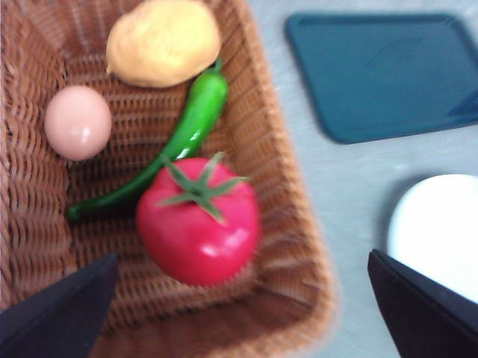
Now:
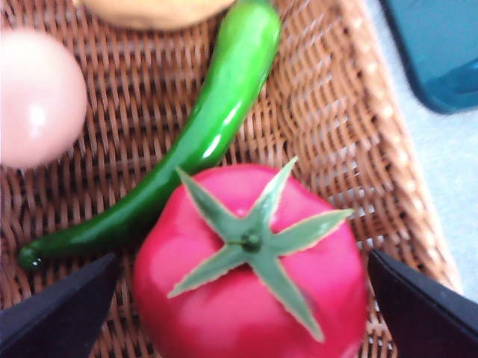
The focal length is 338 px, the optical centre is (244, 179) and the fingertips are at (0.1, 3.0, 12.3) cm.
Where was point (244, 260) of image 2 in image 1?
[192, 198]
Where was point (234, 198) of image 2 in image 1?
[190, 171]
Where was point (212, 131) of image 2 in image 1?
[183, 144]
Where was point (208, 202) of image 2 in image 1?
[177, 172]
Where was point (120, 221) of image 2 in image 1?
[128, 191]
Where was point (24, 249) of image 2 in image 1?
[71, 207]
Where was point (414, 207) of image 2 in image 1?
[290, 186]
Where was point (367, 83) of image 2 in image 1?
[269, 120]
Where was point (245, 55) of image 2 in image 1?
[204, 102]
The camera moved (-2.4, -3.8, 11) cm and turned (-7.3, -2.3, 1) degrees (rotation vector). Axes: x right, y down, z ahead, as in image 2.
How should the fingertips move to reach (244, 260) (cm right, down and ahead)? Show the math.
Same point in image 1: (192, 198)
Lens distortion: small
With the camera's turn undone = (192, 198) rotated by (7.3, 2.3, -1) degrees = (206, 156)
Parallax in y = 156 - 260 = -104 px
Pixels from centre = 156 - 179 = -23 px
Depth = (focal length × move down - pixels from centre × move ahead) / parallax = (338 × (-3.8) - (-23) × 11) / (-104) = (-1284.4 - (-253)) / (-104) = -1031.4 / (-104) = 9.9 cm
Right of the camera = (x - centre x) × depth / focal length = (244 - 244) × 9.9 / 338 = 0.0 cm
Down from the camera = (y - centre y) × depth / focal length = (260 - 179) × 9.9 / 338 = 2.4 cm
Offset = (right, down, depth) - fingertips = (0.0, 2.4, 9.9) - (0.1, 3.0, 12.3) = (-0.1, -0.6, -2.4) cm
Is that point where the fingertips would close? maybe
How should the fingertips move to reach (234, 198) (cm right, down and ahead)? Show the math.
Same point in image 1: (190, 171)
Lens distortion: small
With the camera's turn undone = (190, 171) rotated by (7.3, 2.3, -1) degrees = (203, 129)
Parallax in y = 129 - 198 = -69 px
Pixels from centre = 129 - 179 = -50 px
Depth = (focal length × move down - pixels from centre × move ahead) / parallax = (338 × (-3.8) - (-50) × 11) / (-69) = (-1284.4 - (-550)) / (-69) = -734.4 / (-69) = 10.6 cm
Right of the camera = (x - centre x) × depth / focal length = (234 - 244) × 10.6 / 338 = -0.3 cm
Down from the camera = (y - centre y) × depth / focal length = (198 - 179) × 10.6 / 338 = 0.6 cm
Offset = (right, down, depth) - fingertips = (-0.3, 0.6, 10.6) - (0.1, 3.0, 12.3) = (-0.4, -2.4, -1.7) cm
Is that point where the fingertips would close? no
